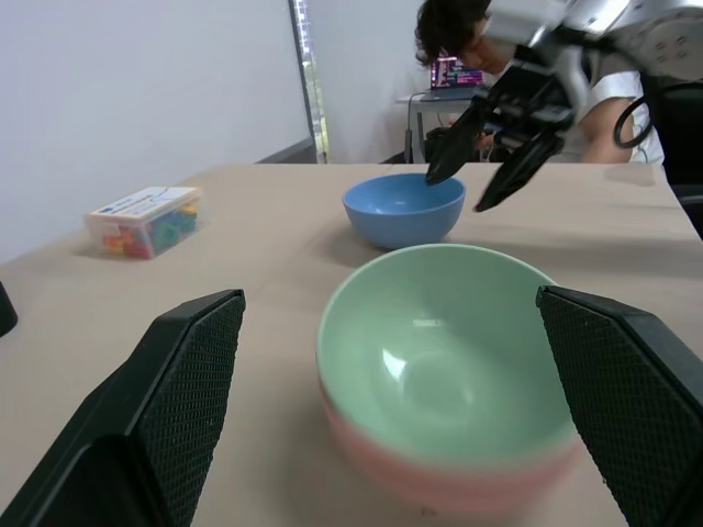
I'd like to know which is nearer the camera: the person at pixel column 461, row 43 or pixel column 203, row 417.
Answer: Looks like pixel column 203, row 417.
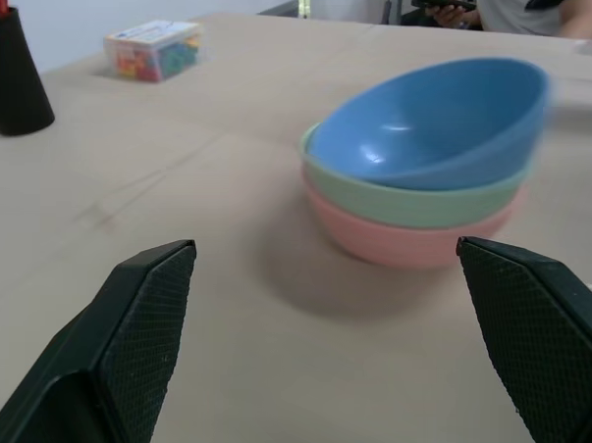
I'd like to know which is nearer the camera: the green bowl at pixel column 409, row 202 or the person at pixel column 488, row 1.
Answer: Looks like the green bowl.
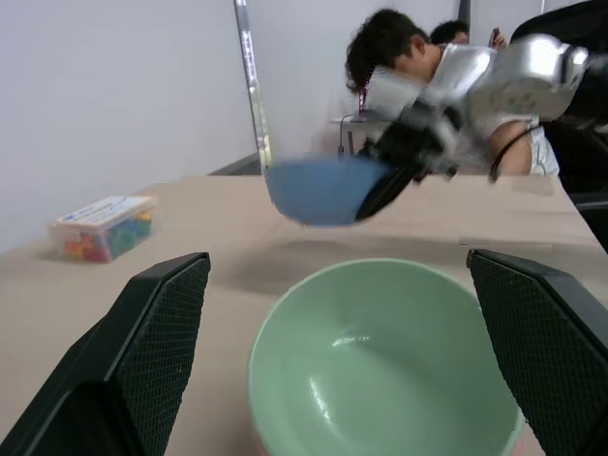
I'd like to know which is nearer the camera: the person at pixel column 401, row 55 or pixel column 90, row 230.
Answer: Looks like pixel column 90, row 230.
